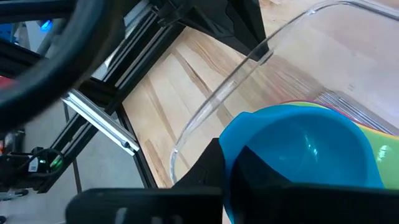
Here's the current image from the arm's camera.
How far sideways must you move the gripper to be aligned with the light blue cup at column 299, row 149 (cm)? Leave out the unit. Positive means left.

-4.2

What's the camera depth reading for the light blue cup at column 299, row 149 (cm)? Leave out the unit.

11.1

